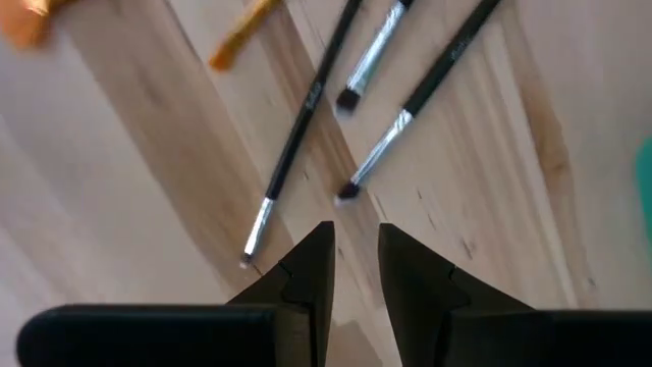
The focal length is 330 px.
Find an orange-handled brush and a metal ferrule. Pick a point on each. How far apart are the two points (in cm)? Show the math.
Orange-handled brush: pixel (250, 21), depth ≈ 14.2 cm
Metal ferrule: pixel (403, 120), depth ≈ 15.7 cm
Offset in the image plane ≈ 8.1 cm
Depth offset = 15.7 − 14.2 = 1.5 cm
Total distance = √(offset in the image plane² + depth offset²) = √(8.1² + 1.5²) = 8.2 cm
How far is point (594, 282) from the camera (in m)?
0.195
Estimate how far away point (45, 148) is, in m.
0.144
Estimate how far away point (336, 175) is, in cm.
16.2
